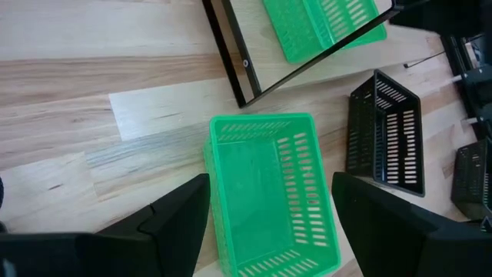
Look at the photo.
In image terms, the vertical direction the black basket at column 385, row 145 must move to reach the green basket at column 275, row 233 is down.
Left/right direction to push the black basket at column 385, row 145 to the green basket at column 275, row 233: left.
